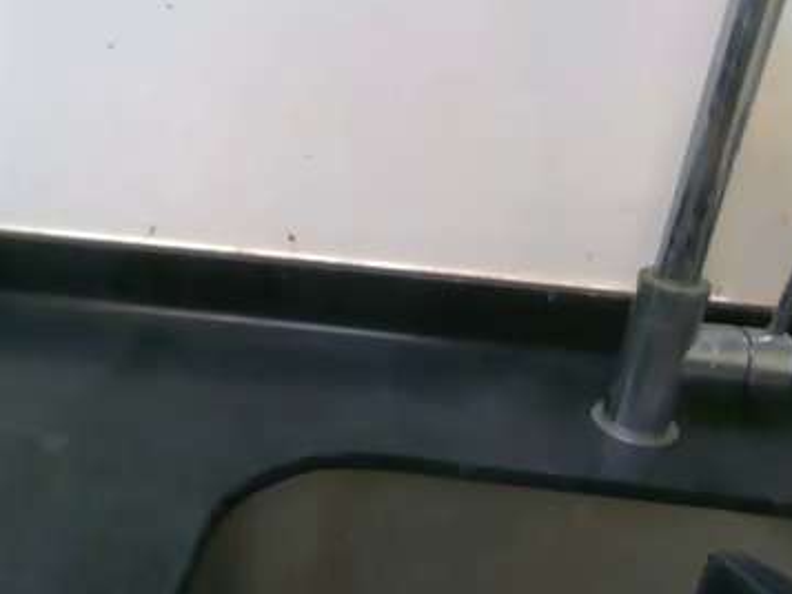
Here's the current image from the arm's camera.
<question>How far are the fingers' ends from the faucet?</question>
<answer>Approximately 13.3 inches</answer>
